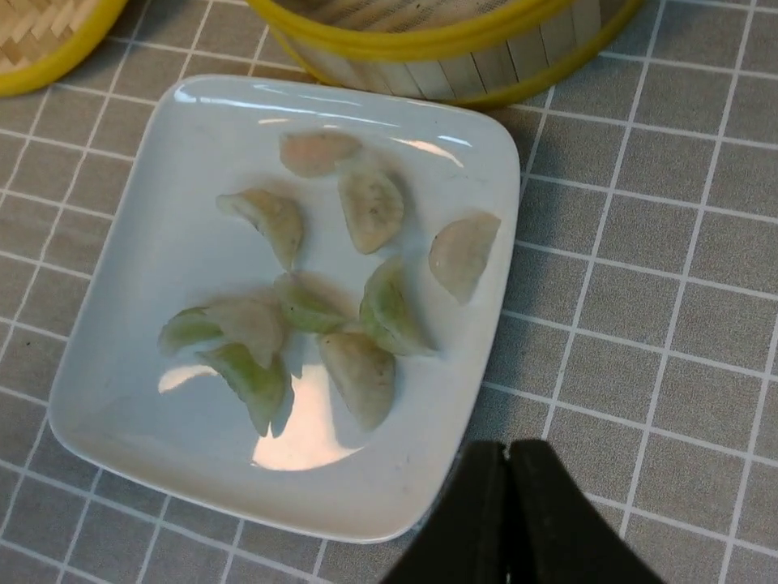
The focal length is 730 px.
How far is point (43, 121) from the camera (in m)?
0.49
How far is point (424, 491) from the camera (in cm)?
34.5
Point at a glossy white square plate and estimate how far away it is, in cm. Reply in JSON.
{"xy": [147, 416], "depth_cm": 40.3}
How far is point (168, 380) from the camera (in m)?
0.41
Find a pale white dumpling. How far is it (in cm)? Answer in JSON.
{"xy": [461, 246], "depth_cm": 36.7}
